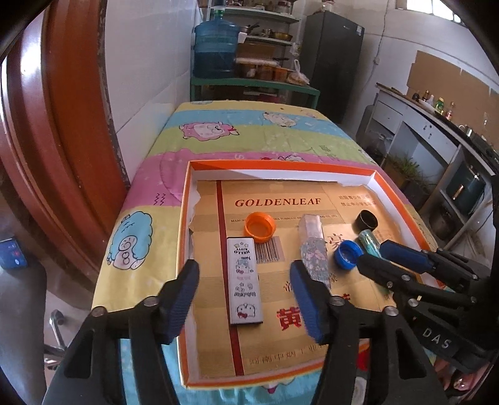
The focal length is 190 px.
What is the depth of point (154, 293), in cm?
14.2
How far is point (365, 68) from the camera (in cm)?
146.7
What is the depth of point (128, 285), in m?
0.14
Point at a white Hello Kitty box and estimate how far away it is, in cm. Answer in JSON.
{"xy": [245, 282], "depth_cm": 14.7}
